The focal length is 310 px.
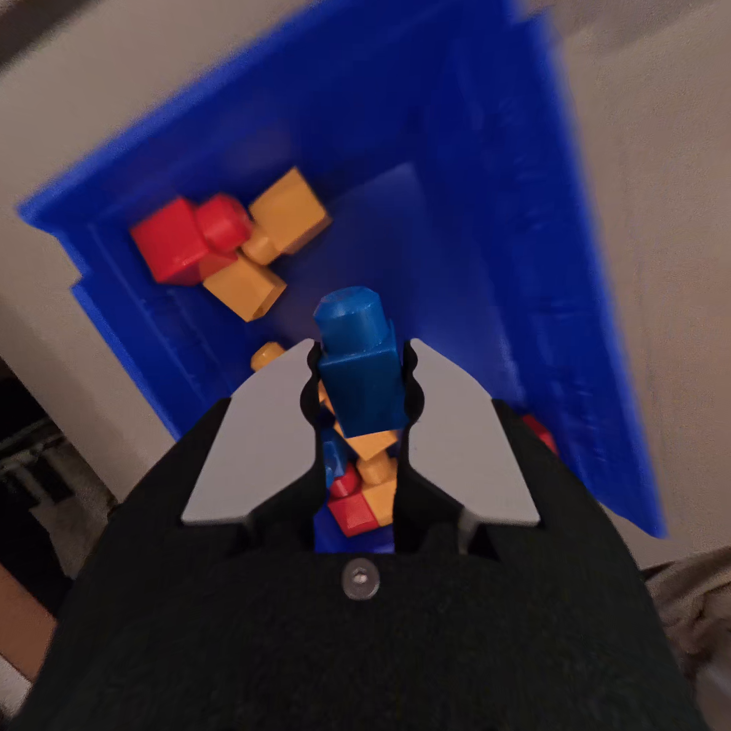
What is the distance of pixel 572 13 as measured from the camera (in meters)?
0.180

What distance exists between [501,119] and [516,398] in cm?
19.0

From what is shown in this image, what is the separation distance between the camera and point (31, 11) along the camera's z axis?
191 millimetres

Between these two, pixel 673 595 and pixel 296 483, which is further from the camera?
pixel 673 595

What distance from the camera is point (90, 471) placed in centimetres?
119.6

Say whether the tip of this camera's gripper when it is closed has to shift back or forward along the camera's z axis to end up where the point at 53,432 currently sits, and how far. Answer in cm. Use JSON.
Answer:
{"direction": "forward", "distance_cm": 93.6}

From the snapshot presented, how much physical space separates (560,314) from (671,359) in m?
0.159

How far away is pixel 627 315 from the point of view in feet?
0.755

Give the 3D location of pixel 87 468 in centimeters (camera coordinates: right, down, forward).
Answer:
(-108.0, 40.2, 119.3)

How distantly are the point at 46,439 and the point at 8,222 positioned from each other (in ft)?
4.244

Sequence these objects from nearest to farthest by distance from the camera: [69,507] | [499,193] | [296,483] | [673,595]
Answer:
[296,483], [499,193], [673,595], [69,507]

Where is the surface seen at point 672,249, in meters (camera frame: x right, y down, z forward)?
(0.216, -0.081, 0.215)

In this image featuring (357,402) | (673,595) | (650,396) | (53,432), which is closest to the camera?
(357,402)

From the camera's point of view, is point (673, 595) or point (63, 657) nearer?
point (63, 657)

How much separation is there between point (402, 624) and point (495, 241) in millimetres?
201

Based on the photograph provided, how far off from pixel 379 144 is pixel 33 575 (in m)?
0.446

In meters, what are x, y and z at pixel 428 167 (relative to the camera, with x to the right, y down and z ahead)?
(0.043, -0.133, 0.206)

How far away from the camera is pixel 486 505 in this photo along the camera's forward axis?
64 mm

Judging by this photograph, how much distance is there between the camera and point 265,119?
14.1 centimetres

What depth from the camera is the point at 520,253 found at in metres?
0.170

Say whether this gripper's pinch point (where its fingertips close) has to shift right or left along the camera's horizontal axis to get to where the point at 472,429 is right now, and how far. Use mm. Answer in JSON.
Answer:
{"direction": "right", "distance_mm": 30}

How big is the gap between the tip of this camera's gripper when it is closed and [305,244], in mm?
120

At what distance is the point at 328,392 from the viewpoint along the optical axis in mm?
123

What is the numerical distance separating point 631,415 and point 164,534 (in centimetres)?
18.7

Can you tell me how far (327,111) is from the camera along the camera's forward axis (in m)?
0.154

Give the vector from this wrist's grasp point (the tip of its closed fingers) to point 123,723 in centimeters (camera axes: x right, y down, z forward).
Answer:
(-2.7, 5.2, -10.7)

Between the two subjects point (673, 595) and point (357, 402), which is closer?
point (357, 402)
